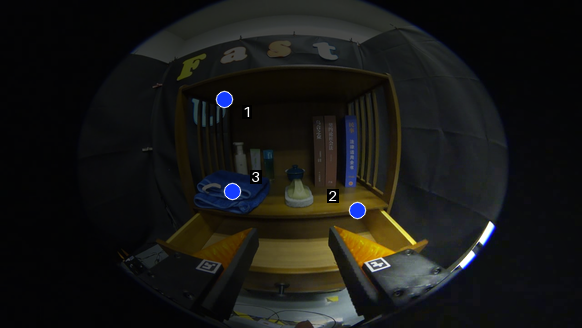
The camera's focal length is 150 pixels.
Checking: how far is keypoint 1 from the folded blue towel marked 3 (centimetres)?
Around 37.4 centimeters
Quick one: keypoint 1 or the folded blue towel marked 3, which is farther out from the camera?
Keypoint 1
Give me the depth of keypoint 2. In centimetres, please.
Around 32.5 centimeters
